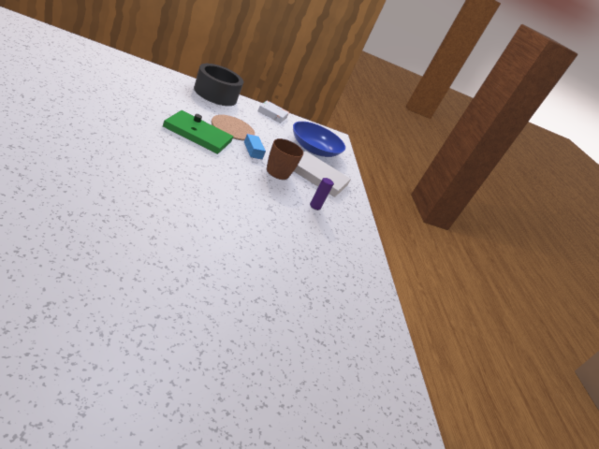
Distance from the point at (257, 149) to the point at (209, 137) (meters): 0.09 meters
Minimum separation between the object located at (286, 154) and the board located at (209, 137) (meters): 0.08 meters
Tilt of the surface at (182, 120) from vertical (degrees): 90 deg
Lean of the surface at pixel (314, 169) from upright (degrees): 89 deg
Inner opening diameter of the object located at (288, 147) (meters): 0.06 meters
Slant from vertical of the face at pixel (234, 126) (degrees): 90 deg
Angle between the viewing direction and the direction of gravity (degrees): 58 deg
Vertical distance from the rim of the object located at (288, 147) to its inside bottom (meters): 0.05 meters
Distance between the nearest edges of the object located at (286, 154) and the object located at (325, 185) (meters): 0.06 meters
